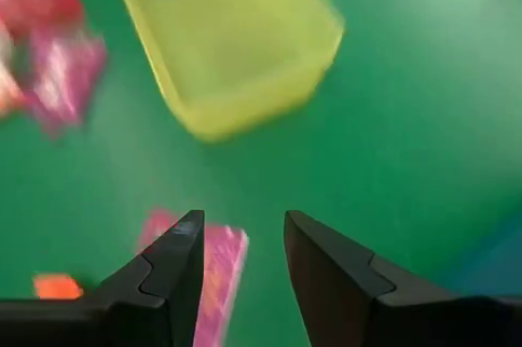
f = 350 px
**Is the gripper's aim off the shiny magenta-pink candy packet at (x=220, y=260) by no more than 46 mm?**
No.

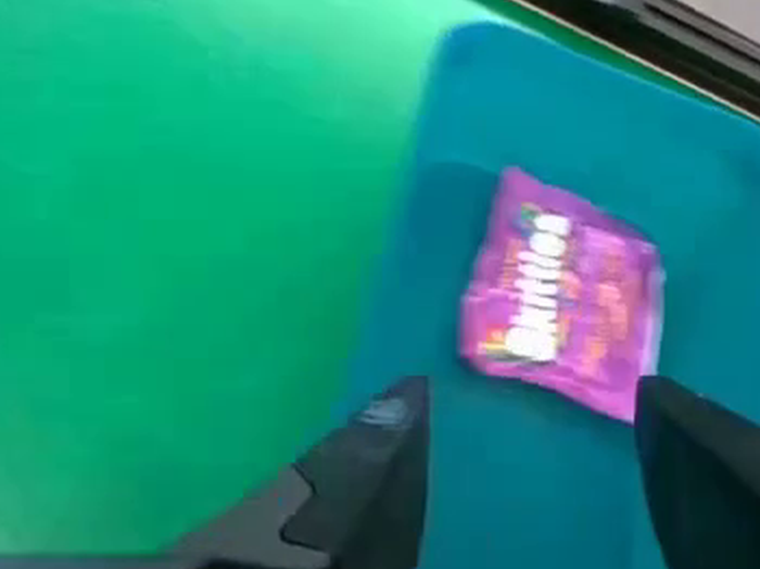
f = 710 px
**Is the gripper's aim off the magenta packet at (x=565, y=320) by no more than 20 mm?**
No.

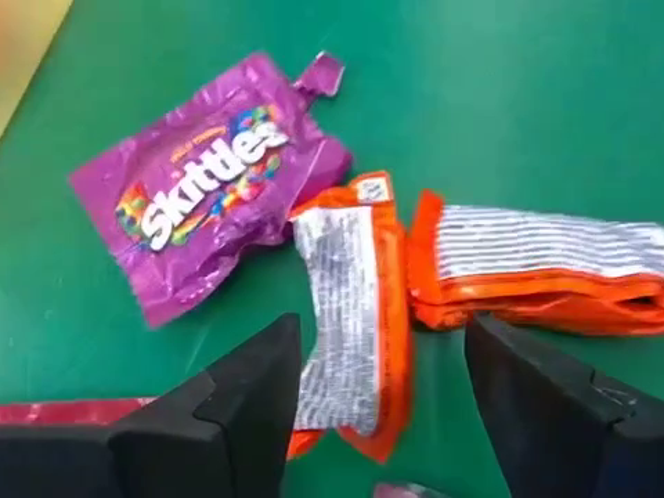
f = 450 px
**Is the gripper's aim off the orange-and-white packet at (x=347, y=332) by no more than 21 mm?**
Yes.

